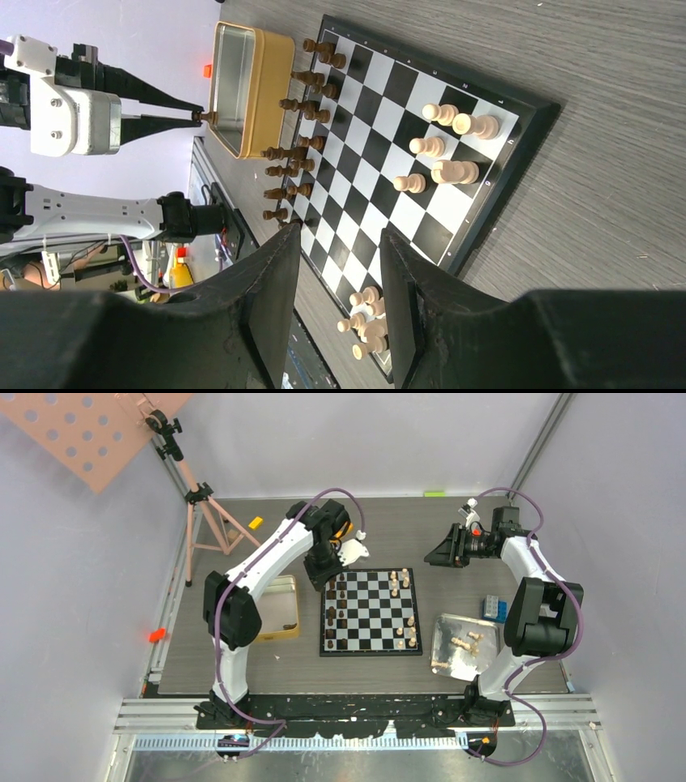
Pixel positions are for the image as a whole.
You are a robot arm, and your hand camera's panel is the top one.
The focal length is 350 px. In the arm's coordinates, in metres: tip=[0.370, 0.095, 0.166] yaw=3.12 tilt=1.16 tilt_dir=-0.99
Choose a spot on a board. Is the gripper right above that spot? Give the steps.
Board: pixel (388, 106)
Where the gripper would land: (516, 217)
Error right in the image: about -0.108 m
Error up in the image: about 0.095 m
Image right, in the arm's axes = (cos(yaw), sin(yaw)) = (cos(3.12), sin(3.12)) = (-1.000, 0.022)
Image up, in the arm's axes = (-sin(yaw), cos(yaw)) = (-0.022, -1.000)
Move = error right * image right + error up * image up = -0.108 * (-1.000, 0.022) + 0.095 * (-0.022, -1.000) = (0.106, -0.097) m
Target = tip + move = (0.370, 0.095) + (0.106, -0.097) = (0.476, -0.002) m
Distance to move = sqrt(0.106^2 + (-0.097)^2) = 0.144 m
Lined up (within 0.02 m)? 0.144 >= 0.02, so no
